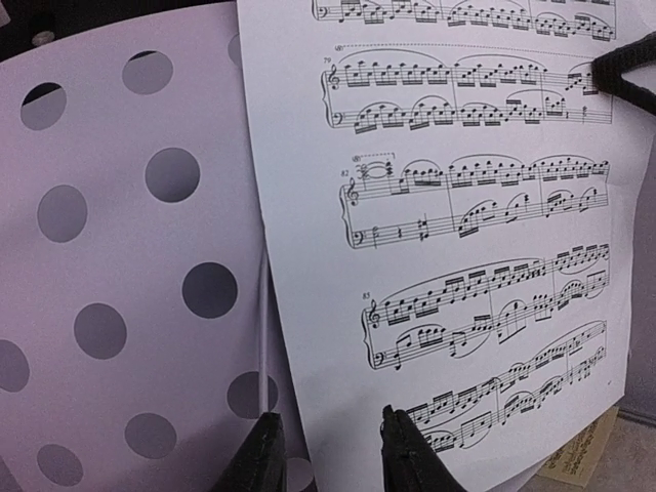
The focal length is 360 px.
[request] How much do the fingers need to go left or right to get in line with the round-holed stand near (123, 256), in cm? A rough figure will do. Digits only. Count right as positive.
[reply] -7
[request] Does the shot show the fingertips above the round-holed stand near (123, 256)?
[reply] no
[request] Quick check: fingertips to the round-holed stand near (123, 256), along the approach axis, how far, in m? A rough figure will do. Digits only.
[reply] 0.04
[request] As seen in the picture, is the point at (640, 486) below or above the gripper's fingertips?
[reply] below
